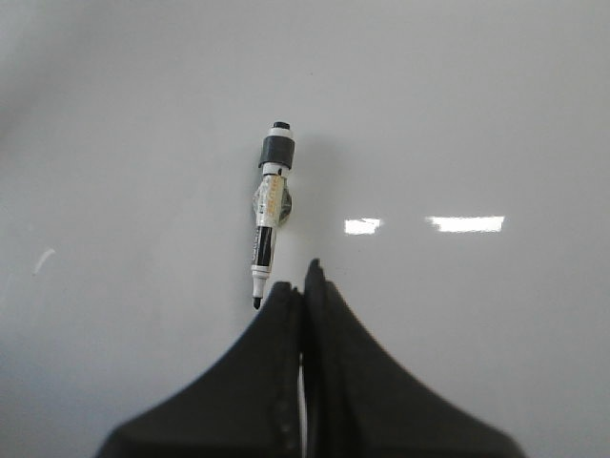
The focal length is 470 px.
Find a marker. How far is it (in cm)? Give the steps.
Position in the image: (268, 215)
Opposite edges: (269, 273), (276, 122)
Size in the image = sqrt((276 - 269)^2 + (273 - 122)^2) = 151 px
Physical size: about 11.3 cm
Distance from the camera = focal length * physical size / size in the image = 470 * 11.3 / 151 = 35.2 cm
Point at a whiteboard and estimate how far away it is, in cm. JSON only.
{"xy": [477, 114], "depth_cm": 37.9}
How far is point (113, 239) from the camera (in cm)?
36.5
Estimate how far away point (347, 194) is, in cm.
37.1
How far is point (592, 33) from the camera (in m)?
0.39
